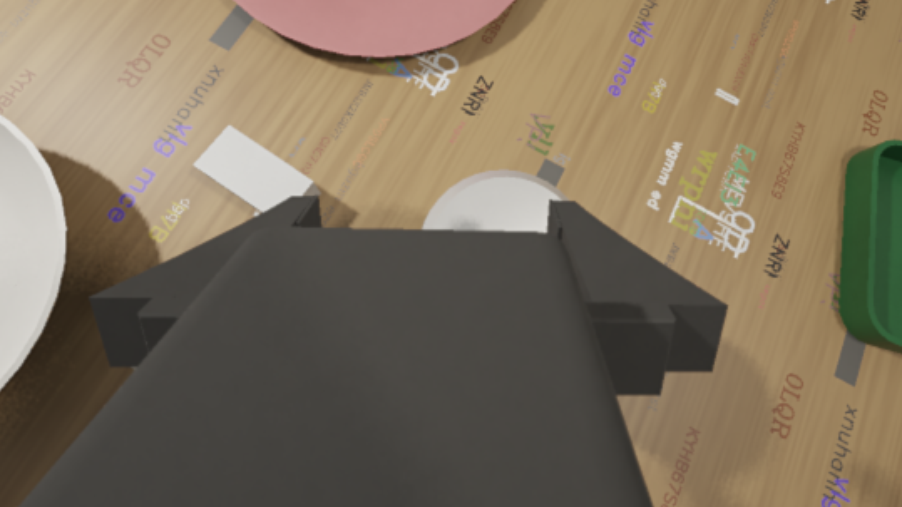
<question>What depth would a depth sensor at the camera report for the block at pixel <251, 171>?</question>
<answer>approximately 283 millimetres</answer>
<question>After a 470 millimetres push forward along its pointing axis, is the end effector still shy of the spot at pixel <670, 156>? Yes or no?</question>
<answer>no</answer>
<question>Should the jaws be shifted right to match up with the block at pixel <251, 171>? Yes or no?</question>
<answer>no</answer>
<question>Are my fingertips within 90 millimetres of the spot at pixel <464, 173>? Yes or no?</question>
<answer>no</answer>
